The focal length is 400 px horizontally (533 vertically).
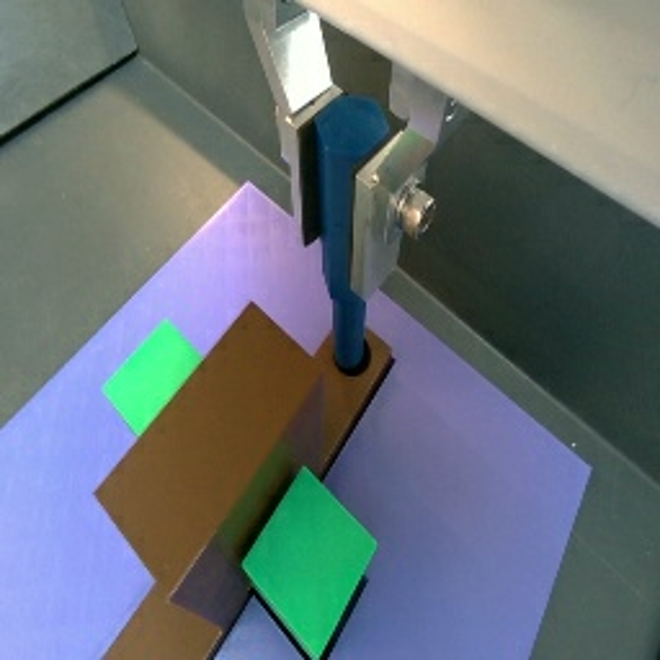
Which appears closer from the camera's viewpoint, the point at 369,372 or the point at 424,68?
the point at 424,68

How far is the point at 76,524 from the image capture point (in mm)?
174

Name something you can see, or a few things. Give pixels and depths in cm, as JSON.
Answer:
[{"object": "plank", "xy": [220, 478], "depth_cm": 10.4}, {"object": "rod", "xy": [344, 271], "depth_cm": 14.8}]

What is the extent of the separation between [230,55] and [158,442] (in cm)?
29.2

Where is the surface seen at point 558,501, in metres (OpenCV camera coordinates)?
(0.109, 0.060, 0.184)

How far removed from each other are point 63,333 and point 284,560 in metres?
0.233

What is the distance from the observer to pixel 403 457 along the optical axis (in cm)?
19.1

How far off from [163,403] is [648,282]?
242 mm

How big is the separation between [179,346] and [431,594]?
12.8 cm

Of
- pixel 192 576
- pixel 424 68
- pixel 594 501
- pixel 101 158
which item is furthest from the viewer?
pixel 101 158

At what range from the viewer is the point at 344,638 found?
160 mm

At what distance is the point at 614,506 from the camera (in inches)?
9.39

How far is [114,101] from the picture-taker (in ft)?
1.237

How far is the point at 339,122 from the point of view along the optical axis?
0.396 ft

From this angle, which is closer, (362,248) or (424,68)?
(424,68)

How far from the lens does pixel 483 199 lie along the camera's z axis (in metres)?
0.250

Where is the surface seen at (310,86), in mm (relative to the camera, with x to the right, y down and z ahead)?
(-4, -56, 123)

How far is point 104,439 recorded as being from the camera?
19.0 cm
